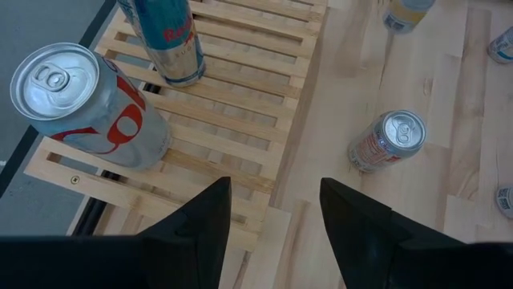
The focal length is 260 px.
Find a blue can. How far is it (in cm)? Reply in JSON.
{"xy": [159, 18], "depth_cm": 19.7}
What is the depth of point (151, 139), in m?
0.225
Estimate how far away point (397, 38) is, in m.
0.508
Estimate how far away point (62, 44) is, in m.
0.162
